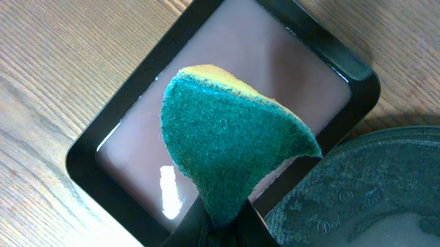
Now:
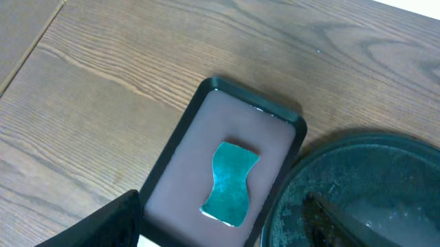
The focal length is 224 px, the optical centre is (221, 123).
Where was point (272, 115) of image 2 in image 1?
[322, 61]
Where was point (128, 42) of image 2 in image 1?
out of view
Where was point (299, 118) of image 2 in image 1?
[371, 77]
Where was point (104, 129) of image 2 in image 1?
[56, 17]
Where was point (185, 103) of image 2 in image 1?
[189, 6]
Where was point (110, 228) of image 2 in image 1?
on the gripper
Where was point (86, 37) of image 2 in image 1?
out of view
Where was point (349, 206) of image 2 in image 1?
[386, 222]
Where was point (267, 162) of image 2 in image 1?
hidden
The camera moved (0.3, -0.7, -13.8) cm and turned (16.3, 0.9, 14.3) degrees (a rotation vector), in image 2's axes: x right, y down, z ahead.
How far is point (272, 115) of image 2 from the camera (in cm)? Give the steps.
Match in image 1: (322, 61)
Lens distortion: small
Without the rotation = (322, 61) rotated by (-16.3, -0.9, -14.3) degrees = (303, 105)
Disparity in x = 303 - 272 = 31 px
Pixels from centre = 303 - 221 = 82 px
Depth = (focal length · move right - pixels from centre · move ahead) / disparity = (224 · 0.3 - 82 · (-13.8)) / 31 = (67.2 - (-1131.6)) / 31 = 1198.8 / 31 = 38.7 cm
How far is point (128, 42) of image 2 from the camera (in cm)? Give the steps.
Match in image 1: out of view, so can't triangulate
Estimated depth ≈ 44.8 cm
